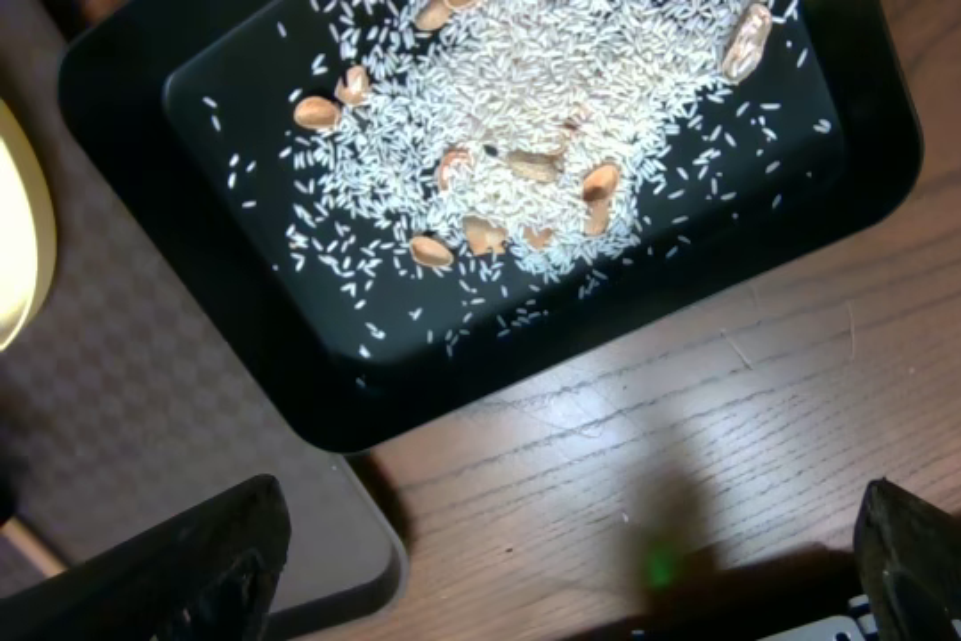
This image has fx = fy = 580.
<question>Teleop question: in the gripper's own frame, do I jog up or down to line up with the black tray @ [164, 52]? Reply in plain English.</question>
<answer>For pointing at the black tray @ [164, 52], the required vertical shift in the gripper's frame is up.</answer>
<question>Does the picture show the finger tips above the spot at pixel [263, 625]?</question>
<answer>Yes.</answer>
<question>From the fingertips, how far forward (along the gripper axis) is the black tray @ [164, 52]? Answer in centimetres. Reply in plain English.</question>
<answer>Projected onto the approach axis, the distance from the fingertips to the black tray @ [164, 52] comes to 18 centimetres.</answer>
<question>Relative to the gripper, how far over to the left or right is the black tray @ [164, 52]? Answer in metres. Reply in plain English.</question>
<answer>The side-to-side move that centers the gripper on the black tray @ [164, 52] is 0.16 metres left.</answer>
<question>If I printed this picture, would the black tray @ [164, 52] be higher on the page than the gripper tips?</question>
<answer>Yes.</answer>
